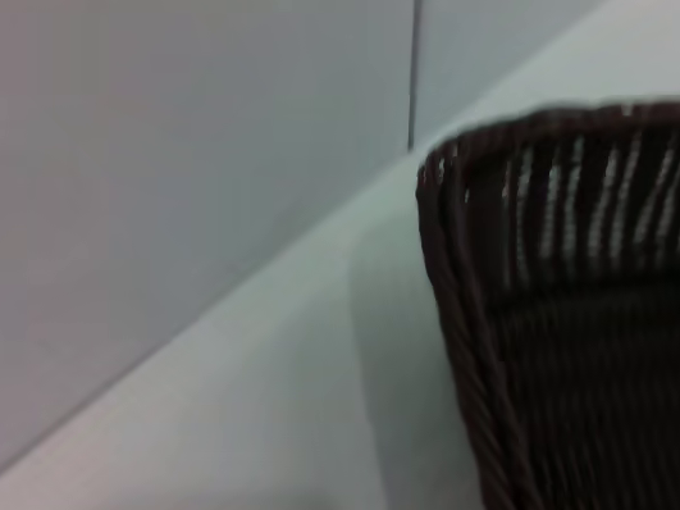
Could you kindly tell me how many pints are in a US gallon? Eight pints.
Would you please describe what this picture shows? A blurry close-up shows the corner of a dark brown woven basket on a pale surface, next to a light grey panel with a dark vertical seam.
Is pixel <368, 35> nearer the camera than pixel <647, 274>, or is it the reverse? pixel <368, 35>
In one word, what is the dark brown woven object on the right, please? Basket
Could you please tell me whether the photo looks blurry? Yes, it does.
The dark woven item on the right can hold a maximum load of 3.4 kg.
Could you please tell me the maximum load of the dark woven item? Its maximum load is 3.4 kg.
